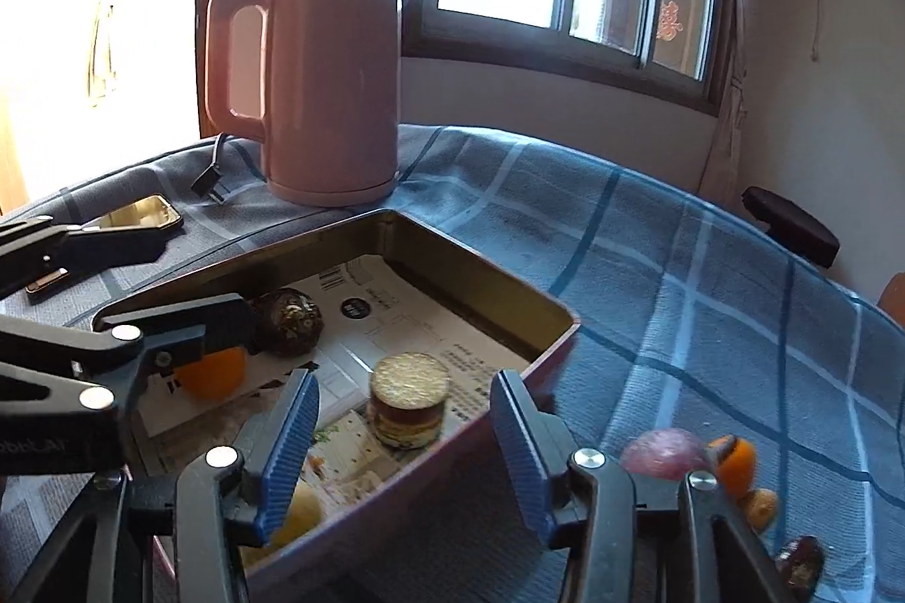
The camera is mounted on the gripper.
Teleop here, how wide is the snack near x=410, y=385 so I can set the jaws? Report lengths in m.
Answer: 0.031m
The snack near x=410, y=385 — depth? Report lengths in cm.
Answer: 16.3cm
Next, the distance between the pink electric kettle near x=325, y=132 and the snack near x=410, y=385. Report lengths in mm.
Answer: 261mm
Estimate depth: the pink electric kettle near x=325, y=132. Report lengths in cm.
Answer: 34.5cm
